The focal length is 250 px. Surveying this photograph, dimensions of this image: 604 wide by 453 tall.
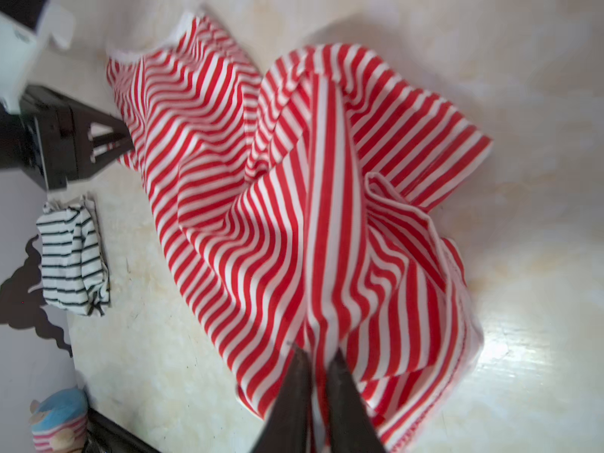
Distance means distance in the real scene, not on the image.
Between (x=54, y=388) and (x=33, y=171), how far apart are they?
567mm

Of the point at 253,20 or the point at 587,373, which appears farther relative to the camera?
the point at 253,20

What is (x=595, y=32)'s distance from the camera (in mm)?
104

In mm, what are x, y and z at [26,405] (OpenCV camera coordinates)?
(-534, 327, 543)

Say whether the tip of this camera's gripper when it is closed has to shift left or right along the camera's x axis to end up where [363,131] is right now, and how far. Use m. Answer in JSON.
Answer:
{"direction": "right", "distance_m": 0.033}

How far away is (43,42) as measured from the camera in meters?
0.211

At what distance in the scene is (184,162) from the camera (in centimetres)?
22.1

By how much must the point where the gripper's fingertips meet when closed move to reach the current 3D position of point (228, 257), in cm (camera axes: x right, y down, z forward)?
(-5.5, -2.7, 8.3)

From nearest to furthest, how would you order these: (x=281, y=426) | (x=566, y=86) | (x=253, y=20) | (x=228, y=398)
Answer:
1. (x=281, y=426)
2. (x=566, y=86)
3. (x=253, y=20)
4. (x=228, y=398)

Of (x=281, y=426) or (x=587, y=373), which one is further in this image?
(x=587, y=373)

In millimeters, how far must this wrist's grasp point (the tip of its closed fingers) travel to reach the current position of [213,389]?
254

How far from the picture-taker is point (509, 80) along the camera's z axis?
0.403 feet

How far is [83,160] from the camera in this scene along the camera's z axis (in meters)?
0.255

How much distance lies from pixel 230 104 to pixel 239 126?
0.022 metres

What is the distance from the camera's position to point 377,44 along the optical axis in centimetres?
15.7

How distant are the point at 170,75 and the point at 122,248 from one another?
0.797 feet

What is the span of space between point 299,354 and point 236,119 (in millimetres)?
185

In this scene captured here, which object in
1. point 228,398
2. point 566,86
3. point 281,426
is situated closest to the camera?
point 281,426

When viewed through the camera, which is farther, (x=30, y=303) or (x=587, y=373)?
(x=30, y=303)

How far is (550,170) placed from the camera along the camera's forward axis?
11.9 centimetres

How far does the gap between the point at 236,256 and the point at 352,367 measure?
0.103 metres

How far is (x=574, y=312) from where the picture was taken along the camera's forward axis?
120 mm

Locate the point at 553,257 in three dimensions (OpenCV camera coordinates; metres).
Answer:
(0.128, 0.015, 0.122)

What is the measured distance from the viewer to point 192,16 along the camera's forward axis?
238 mm

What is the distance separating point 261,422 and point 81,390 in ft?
1.577

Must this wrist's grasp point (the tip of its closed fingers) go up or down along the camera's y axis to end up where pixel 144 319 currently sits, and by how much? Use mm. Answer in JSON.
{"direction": "down", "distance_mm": 72}

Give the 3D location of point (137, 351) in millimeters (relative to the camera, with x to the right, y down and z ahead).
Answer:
(-236, 168, 388)
